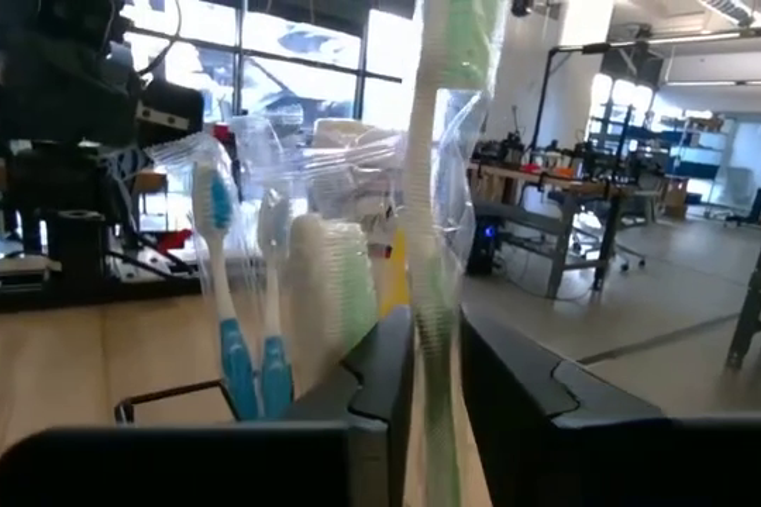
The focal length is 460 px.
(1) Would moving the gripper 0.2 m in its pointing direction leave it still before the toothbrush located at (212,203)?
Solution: No.
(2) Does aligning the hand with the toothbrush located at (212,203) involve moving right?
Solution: No.
